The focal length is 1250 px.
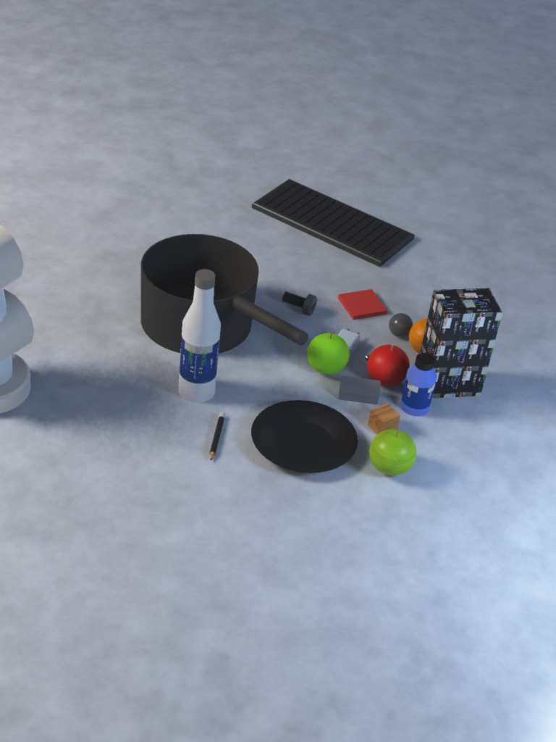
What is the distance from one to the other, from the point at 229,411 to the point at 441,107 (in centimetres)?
121.7

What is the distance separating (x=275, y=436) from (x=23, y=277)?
590 mm

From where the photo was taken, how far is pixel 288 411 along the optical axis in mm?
2012

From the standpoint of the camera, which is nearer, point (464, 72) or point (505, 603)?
point (505, 603)

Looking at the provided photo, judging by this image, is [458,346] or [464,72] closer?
[458,346]

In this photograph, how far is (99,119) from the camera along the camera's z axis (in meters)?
2.71

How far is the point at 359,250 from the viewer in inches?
94.08

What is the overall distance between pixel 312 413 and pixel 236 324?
0.21m

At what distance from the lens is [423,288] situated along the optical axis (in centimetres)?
233.6

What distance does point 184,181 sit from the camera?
100.29 inches

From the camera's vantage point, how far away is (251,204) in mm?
2504

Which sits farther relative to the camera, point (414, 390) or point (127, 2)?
point (127, 2)

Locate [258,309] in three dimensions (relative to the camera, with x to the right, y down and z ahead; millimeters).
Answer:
(-32, -100, 2025)

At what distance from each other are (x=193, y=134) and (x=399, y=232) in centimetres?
54.5

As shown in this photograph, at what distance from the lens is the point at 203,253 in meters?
2.22

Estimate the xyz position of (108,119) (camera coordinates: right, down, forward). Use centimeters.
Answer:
(-36.6, -54.4, 271.3)

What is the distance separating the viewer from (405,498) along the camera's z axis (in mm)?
1902
